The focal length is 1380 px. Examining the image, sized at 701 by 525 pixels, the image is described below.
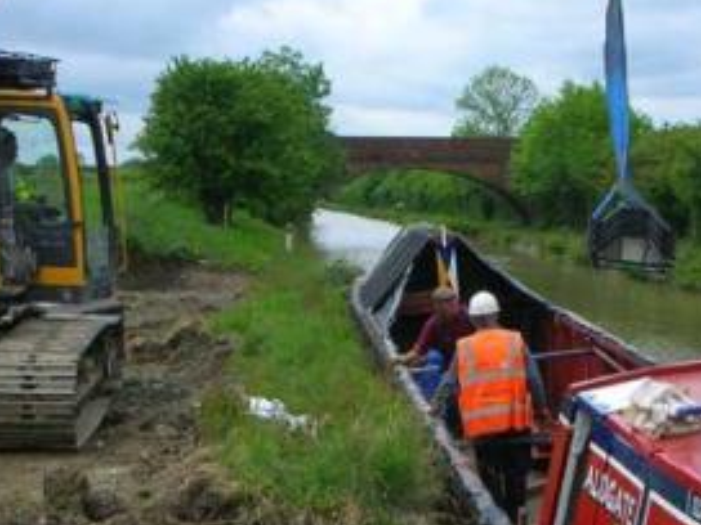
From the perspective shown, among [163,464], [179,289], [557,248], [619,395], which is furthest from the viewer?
[557,248]

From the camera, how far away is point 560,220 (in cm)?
5623

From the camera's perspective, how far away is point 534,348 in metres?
12.7

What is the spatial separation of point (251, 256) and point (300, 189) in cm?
884

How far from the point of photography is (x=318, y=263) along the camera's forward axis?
26197 millimetres

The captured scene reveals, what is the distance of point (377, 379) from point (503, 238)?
46.4 meters

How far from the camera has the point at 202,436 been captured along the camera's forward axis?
9.56 metres

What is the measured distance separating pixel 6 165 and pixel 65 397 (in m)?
2.20

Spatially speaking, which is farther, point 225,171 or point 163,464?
point 225,171

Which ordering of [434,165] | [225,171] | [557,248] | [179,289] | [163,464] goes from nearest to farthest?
[163,464], [179,289], [225,171], [557,248], [434,165]

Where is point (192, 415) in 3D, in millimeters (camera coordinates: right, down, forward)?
(-1236, 1198, 10804)

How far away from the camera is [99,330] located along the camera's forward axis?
10154mm

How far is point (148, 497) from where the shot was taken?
24.5 feet

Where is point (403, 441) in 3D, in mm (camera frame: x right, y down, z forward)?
(284, 960, 7384)

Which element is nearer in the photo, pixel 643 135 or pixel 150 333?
pixel 150 333

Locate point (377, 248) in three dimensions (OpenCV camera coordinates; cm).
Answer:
(104, -54, 5271)

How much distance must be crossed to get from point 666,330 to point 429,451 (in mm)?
18565

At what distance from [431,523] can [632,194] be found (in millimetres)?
2251

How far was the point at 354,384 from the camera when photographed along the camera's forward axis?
10.2 metres

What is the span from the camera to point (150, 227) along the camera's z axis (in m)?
27.2

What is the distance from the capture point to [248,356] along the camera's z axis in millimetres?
13376

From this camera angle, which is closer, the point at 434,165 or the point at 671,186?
the point at 671,186

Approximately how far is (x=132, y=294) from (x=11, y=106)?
1178cm
